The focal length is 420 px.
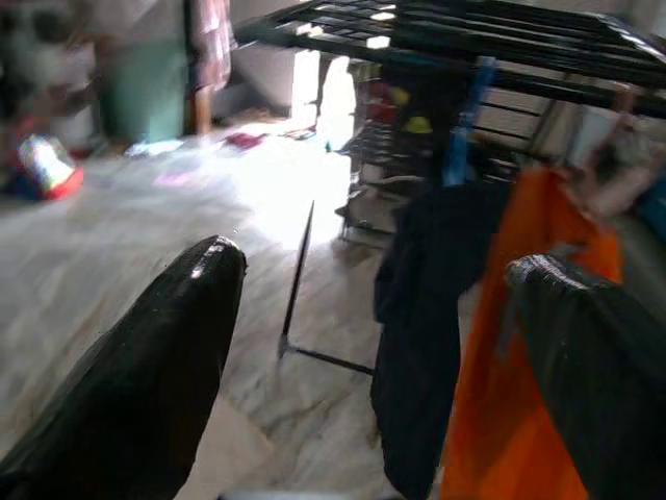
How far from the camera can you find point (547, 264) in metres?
0.092

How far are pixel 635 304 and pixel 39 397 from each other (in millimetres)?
1155

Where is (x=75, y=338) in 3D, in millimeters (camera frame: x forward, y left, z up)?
(1085, 654, -237)

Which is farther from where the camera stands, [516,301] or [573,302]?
[516,301]

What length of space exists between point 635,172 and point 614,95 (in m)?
0.085

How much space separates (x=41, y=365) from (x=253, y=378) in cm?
49.9

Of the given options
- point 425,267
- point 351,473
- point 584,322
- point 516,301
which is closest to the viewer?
point 584,322

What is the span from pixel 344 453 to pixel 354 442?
36mm

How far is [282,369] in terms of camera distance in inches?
43.16

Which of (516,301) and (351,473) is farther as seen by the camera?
(351,473)

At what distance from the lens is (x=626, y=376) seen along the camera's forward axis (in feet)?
0.213

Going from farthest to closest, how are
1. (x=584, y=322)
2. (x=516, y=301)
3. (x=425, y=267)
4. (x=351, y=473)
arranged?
1. (x=351, y=473)
2. (x=425, y=267)
3. (x=516, y=301)
4. (x=584, y=322)

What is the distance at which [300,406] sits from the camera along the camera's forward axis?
1010mm

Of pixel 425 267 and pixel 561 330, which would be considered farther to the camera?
pixel 425 267

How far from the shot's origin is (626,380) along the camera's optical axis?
0.213 feet

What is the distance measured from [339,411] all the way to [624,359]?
40.13 inches

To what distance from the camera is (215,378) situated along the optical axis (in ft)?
0.271

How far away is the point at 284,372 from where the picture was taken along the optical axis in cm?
109.1

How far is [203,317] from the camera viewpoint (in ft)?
0.246

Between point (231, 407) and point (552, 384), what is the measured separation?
3.287ft

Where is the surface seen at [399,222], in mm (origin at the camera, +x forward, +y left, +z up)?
(515, -83, 28)

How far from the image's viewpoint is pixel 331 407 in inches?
40.10

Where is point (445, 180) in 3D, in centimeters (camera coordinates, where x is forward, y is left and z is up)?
(47.7, -13.0, 7.3)
